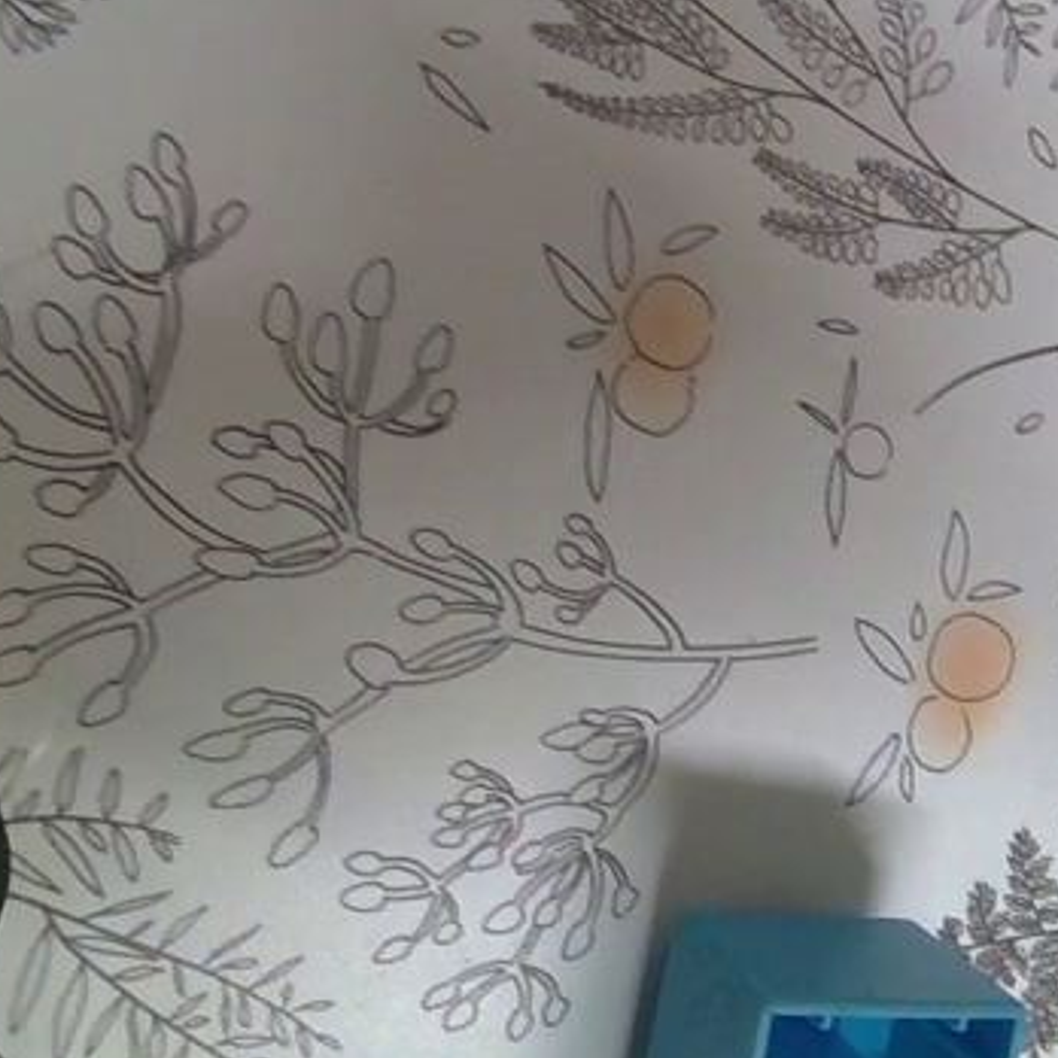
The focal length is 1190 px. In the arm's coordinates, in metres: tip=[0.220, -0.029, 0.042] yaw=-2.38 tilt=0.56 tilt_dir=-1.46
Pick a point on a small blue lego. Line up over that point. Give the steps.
Small blue lego: at (776, 1001)
Spot straight below the gripper: (460, 693)
Offset right in the image: about 0.025 m
Offset up in the image: about -0.026 m
Image right, in the arm's axes = (cos(yaw), sin(yaw)) = (cos(-2.38), sin(-2.38)) = (-0.724, -0.690)
Image up, in the arm's axes = (-sin(yaw), cos(yaw)) = (0.690, -0.724)
Move = offset right * image right + offset up * image up = 0.025 * (-0.724, -0.690) + (-0.026) * (0.690, -0.724) = (-0.036, 0.002) m
New position = tip + move = (0.220, -0.029) + (-0.036, 0.002) = (0.184, -0.027) m
Distance to move = sqrt((-0.036)^2 + 0.002^2) = 0.036 m
Lined up before the move (within 0.02 m)? 0.036 >= 0.02, so no
